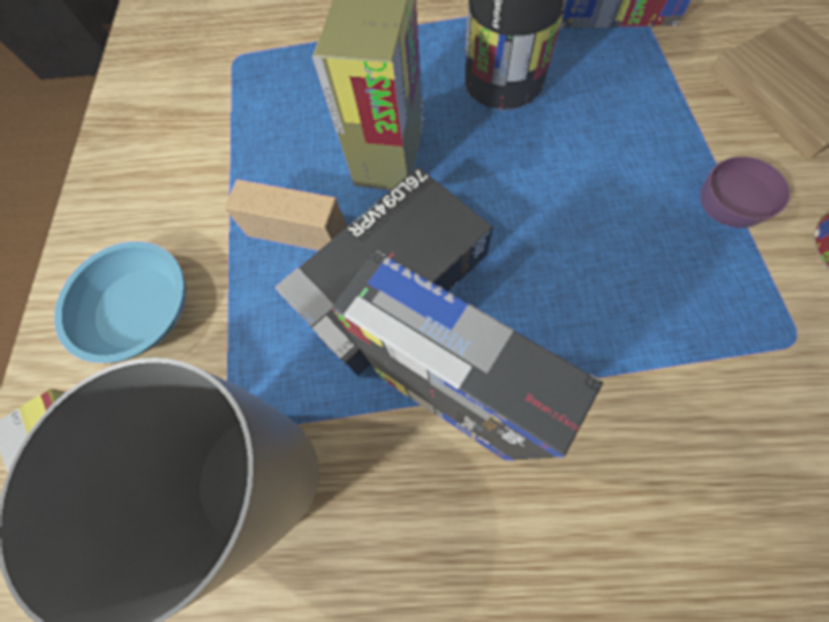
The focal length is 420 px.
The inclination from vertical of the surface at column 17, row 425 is 90°.
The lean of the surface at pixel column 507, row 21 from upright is 0°.
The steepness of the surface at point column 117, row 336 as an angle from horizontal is 1°.
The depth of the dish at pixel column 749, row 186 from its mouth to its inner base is 1.2 cm.
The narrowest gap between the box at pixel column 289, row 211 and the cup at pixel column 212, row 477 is 11.4 cm.
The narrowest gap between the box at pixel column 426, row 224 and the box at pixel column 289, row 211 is 1.0 cm.
